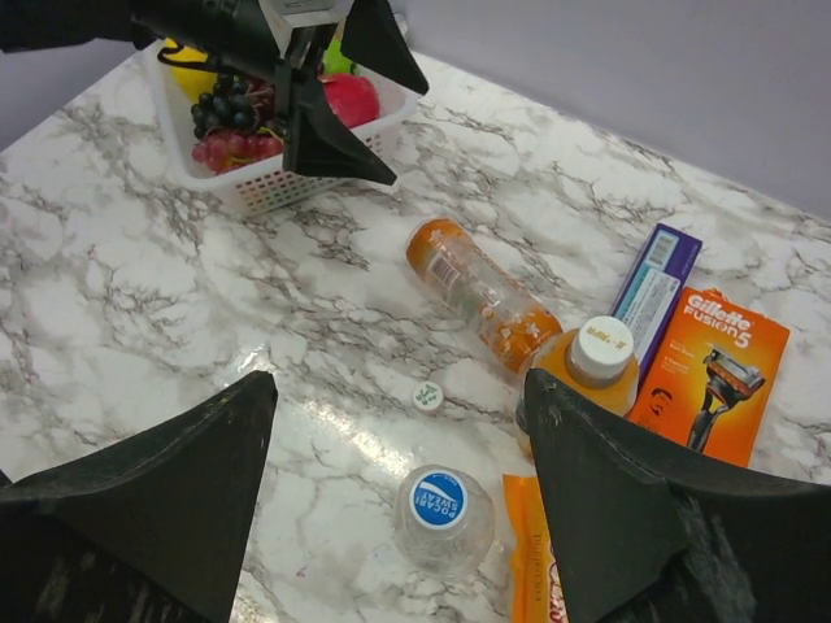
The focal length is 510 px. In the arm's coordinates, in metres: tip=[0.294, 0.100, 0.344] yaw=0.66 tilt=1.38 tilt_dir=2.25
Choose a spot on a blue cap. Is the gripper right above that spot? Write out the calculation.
Blue cap: pixel (439, 493)
Going straight down, the gripper lands at: (423, 470)
Gap right in the image ~ 0.007 m
Gap up in the image ~ -0.012 m
Image right, in the arm's axes = (cos(yaw), sin(yaw)) = (cos(0.66), sin(0.66)) = (0.790, 0.613)
Image up, in the arm's axes = (-sin(yaw), cos(yaw)) = (-0.613, 0.790)
Move = gap right * image right + gap up * image up = 0.007 * (0.790, 0.613) + (-0.012) * (-0.613, 0.790) = (0.013, -0.005) m
Goal = tip + move = (0.294, 0.100) + (0.013, -0.005) = (0.307, 0.095) m
Distance to move = sqrt(0.013**2 + (-0.005)**2) = 0.014 m
Lined up (within 0.02 m)? 0.014 < 0.02, so yes
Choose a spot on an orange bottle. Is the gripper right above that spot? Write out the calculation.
Orange bottle: pixel (507, 317)
Going straight down, the gripper lands at: (423, 470)
Gap right in the image ~ 0.066 m
Gap up in the image ~ 0.160 m
Image right, in the arm's axes = (cos(yaw), sin(yaw)) = (cos(0.66), sin(0.66)) = (0.790, 0.613)
Image up, in the arm's axes = (-sin(yaw), cos(yaw)) = (-0.613, 0.790)
Move = gap right * image right + gap up * image up = 0.066 * (0.790, 0.613) + 0.160 * (-0.613, 0.790) = (-0.046, 0.167) m
Goal = tip + move = (0.294, 0.100) + (-0.046, 0.167) = (0.248, 0.267) m
Distance to move = sqrt((-0.046)**2 + 0.167**2) = 0.173 m
Lined up (within 0.02 m)? 0.173 >= 0.02, so no
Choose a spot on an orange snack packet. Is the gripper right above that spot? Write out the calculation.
Orange snack packet: pixel (538, 591)
Going straight down, the gripper lands at: (423, 470)
Gap right in the image ~ 0.070 m
Gap up in the image ~ -0.053 m
Image right, in the arm's axes = (cos(yaw), sin(yaw)) = (cos(0.66), sin(0.66)) = (0.790, 0.613)
Image up, in the arm's axes = (-sin(yaw), cos(yaw)) = (-0.613, 0.790)
Move = gap right * image right + gap up * image up = 0.070 * (0.790, 0.613) + (-0.053) * (-0.613, 0.790) = (0.088, 0.001) m
Goal = tip + move = (0.294, 0.100) + (0.088, 0.001) = (0.382, 0.101) m
Distance to move = sqrt(0.088**2 + 0.001**2) = 0.088 m
Lined up (within 0.02 m)? 0.088 >= 0.02, so no
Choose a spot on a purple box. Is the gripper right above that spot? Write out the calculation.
Purple box: pixel (647, 299)
Going straight down, the gripper lands at: (423, 470)
Gap right in the image ~ 0.204 m
Gap up in the image ~ 0.189 m
Image right, in the arm's axes = (cos(yaw), sin(yaw)) = (cos(0.66), sin(0.66)) = (0.790, 0.613)
Image up, in the arm's axes = (-sin(yaw), cos(yaw)) = (-0.613, 0.790)
Move = gap right * image right + gap up * image up = 0.204 * (0.790, 0.613) + 0.189 * (-0.613, 0.790) = (0.045, 0.274) m
Goal = tip + move = (0.294, 0.100) + (0.045, 0.274) = (0.339, 0.374) m
Distance to move = sqrt(0.045**2 + 0.274**2) = 0.278 m
Lined up (within 0.02 m)? 0.278 >= 0.02, so no
